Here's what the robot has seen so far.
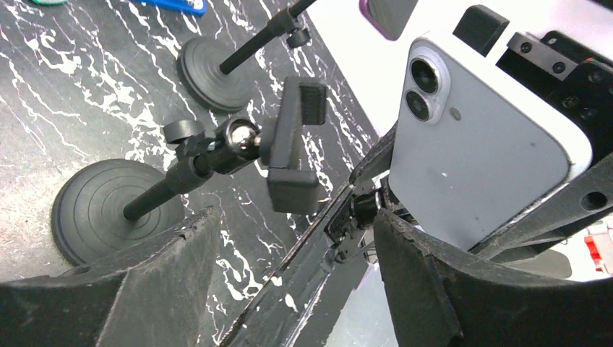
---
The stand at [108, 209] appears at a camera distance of 11 in.
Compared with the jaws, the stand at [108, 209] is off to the left.
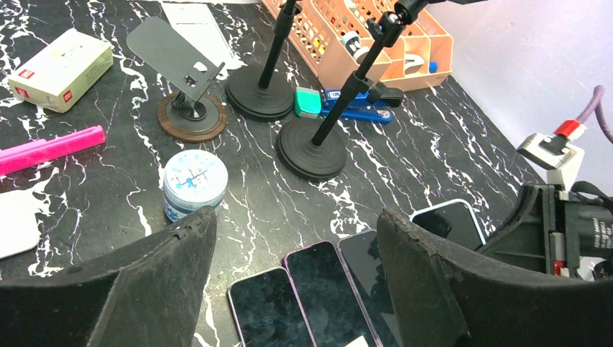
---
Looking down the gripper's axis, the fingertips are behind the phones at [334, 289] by 2 in.
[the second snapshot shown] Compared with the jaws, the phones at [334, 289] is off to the right.
